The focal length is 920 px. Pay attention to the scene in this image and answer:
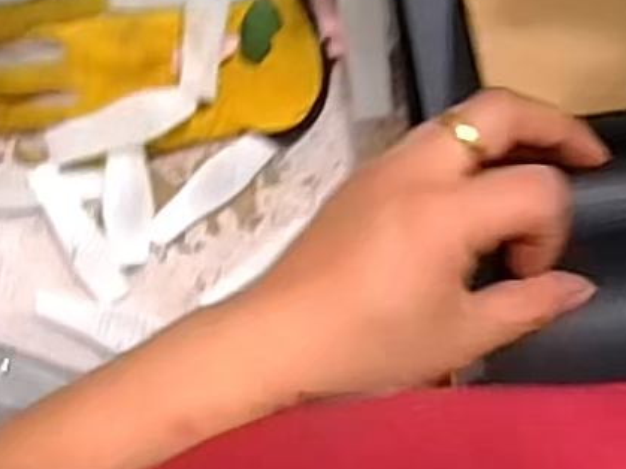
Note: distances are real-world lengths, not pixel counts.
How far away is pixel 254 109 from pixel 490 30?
0.17m

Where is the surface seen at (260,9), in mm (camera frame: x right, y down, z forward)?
(-29, -125, 501)

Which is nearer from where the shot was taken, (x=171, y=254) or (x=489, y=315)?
(x=489, y=315)

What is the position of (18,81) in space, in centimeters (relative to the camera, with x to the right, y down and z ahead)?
(-16.6, -8.6, 49.9)

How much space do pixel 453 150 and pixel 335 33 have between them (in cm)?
22.6

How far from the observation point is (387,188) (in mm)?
300

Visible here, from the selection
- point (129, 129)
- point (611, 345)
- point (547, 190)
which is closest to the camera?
point (547, 190)

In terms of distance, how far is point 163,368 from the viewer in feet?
0.99

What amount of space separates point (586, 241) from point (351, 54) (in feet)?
0.70

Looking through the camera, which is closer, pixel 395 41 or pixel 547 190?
pixel 547 190

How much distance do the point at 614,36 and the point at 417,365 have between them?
158 mm

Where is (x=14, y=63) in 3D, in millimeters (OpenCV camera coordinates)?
(-168, -96, 496)

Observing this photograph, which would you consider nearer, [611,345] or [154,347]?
[154,347]

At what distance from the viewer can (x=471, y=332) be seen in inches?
12.16

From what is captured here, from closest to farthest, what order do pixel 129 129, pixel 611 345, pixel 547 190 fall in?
pixel 547 190 → pixel 611 345 → pixel 129 129

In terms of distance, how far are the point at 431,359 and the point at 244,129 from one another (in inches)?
9.55

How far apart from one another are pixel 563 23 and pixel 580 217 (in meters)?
0.08

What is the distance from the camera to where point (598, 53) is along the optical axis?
0.36 m

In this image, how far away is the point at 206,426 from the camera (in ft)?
0.94

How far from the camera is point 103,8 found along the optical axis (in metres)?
0.49

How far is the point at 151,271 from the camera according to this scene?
52.7 cm

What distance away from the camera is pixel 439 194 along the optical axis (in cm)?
29.0

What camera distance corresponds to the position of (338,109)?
51.9 cm
